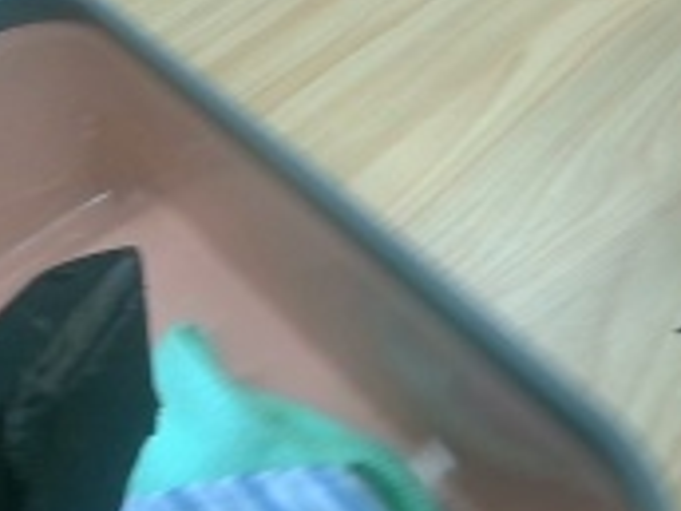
Camera distance of the spot at pixel column 231, row 314? Round it. about 0.29 m
Camera distance of the spot at pixel column 492, row 497? Round it. about 0.23 m
Camera distance of the spot at pixel column 631, row 85? Round it. about 0.33 m
Camera distance of the spot at pixel column 219, row 61? Round it. about 0.38 m
Camera distance of the spot at pixel column 128, row 263? Round it. about 0.10 m
Camera distance of the spot at pixel column 492, row 25? Round it. about 0.37 m
